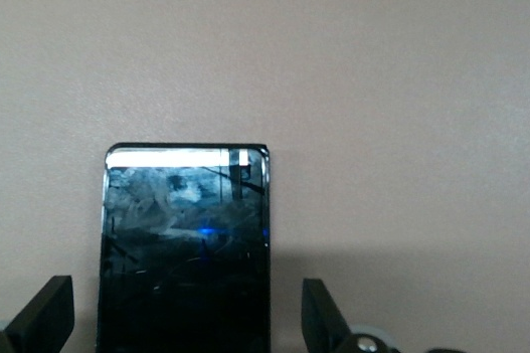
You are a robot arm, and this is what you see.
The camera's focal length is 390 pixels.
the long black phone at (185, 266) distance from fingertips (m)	0.012
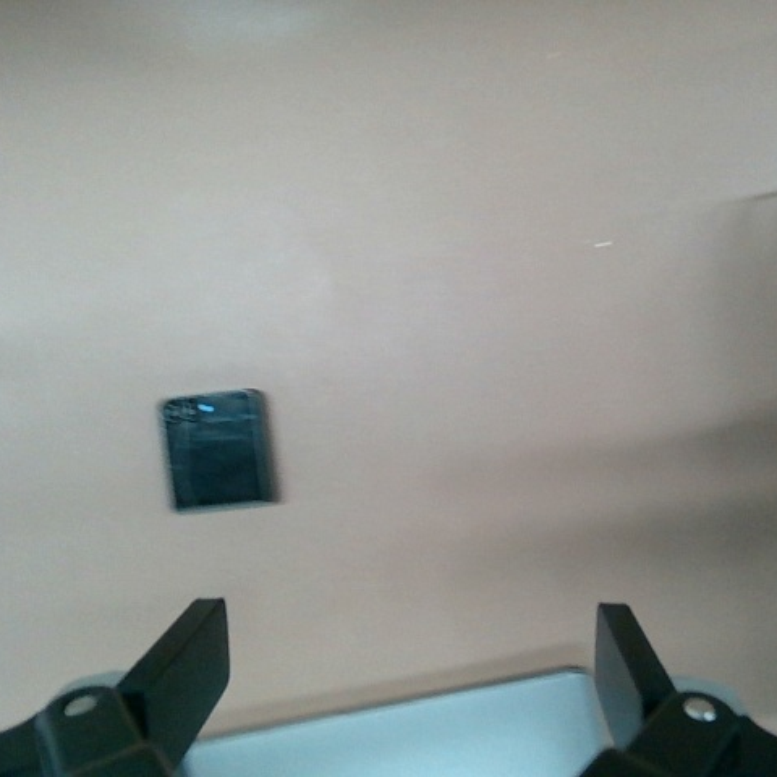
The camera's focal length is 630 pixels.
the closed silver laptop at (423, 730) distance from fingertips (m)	0.345
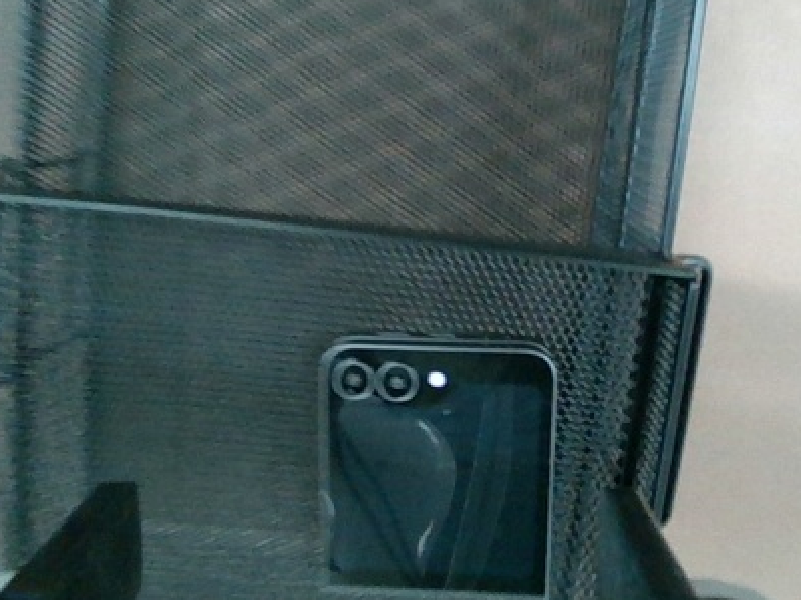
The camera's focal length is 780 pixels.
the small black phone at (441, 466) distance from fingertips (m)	0.078
